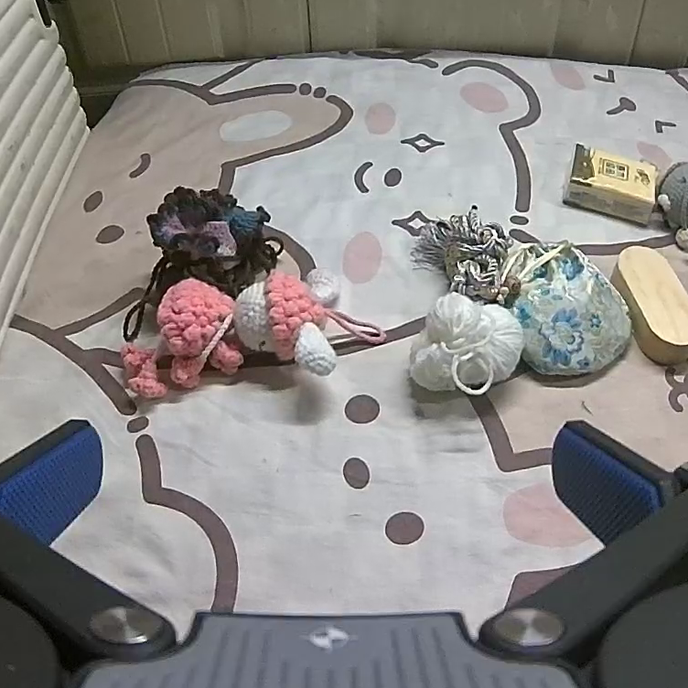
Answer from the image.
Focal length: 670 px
Q1. Seen from the wrist camera, is moving the white yarn ball toward the yellow packet a move to the right or to the left?
[1] left
[2] right
A1. [2] right

Q2. vertically in the picture, does the oval wooden case located at (661, 303) go down or up to reach the yellow packet?
[1] up
[2] down
A2. [1] up

Q3. Given the oval wooden case located at (661, 303), is the white yarn ball left or right of it in the image?
[1] left
[2] right
A3. [1] left

Q4. Is the white yarn ball wider than 2.4 centimeters across?
[1] Yes
[2] No
A4. [1] Yes

Q5. Taking the blue floral pouch as the fixed target, in which direction, right or left, must the white yarn ball travel within the frame?
[1] right
[2] left
A5. [1] right

